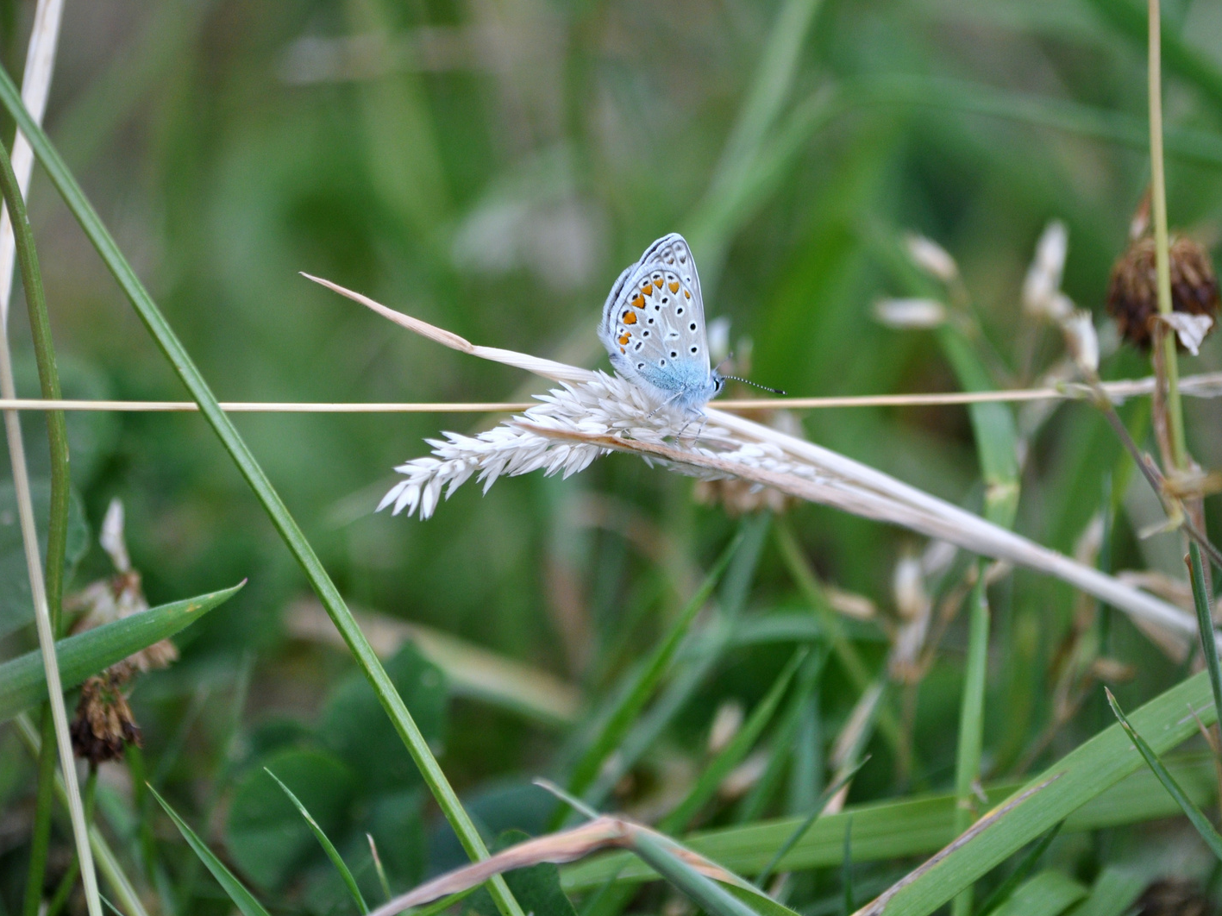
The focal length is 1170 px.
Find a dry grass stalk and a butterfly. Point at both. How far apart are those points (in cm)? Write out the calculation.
Dry grass stalk: at (732, 459), depth ≈ 9.1 cm
Butterfly: at (661, 327), depth ≈ 10.6 cm
Difference across the image ≈ 1.3 cm
Depth difference = 10.6 - 9.1 = 1.5 cm
Total distance = sqrt(difference across the image^2 + depth difference^2) = sqrt(1.3^2 + 1.5^2) = 2.0 cm
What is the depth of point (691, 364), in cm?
10.4
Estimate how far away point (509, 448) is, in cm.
8.2
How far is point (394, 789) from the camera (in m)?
0.105
